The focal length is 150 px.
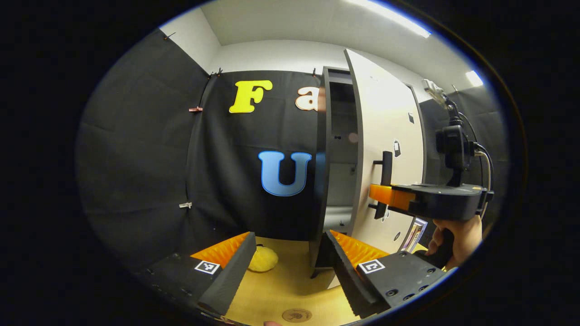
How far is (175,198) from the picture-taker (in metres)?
0.660

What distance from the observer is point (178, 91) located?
0.589 meters

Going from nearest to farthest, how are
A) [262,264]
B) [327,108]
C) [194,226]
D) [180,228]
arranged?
[327,108], [262,264], [180,228], [194,226]

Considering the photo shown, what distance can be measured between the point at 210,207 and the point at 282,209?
48.2 cm

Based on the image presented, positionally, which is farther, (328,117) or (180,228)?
(180,228)

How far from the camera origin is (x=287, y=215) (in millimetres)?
847

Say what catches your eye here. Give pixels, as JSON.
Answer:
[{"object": "tabletop", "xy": [281, 290]}]

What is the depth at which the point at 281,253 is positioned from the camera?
25.88 inches

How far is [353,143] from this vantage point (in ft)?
2.171

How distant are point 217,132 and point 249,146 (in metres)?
0.245

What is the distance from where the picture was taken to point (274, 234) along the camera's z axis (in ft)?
2.784

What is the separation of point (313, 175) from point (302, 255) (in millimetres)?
529

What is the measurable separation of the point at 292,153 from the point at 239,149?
325 mm

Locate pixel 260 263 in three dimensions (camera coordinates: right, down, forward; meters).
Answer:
(-0.119, 0.471, 0.468)

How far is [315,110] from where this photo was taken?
0.845m

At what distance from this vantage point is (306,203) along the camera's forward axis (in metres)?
0.844

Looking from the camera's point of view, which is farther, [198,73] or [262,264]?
[198,73]

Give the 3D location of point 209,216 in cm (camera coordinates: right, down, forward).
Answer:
(-53.6, 39.8, 82.3)
